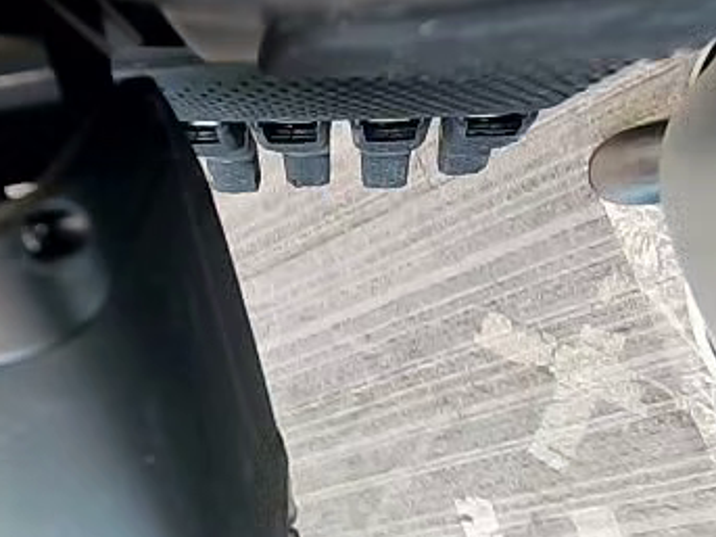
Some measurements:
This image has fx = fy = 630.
The pale tape cross at column 573, row 385 is at a depth of 639 mm.
The picture puts the spot at pixel column 368, row 333 at a depth of 716 mm.
Measured from the camera, the farther of the spot at pixel column 136, row 372 and the spot at pixel column 341, row 358 is the spot at pixel column 341, row 358.
Judging by eye, the spot at pixel column 593, row 339 is 625 mm from the camera.
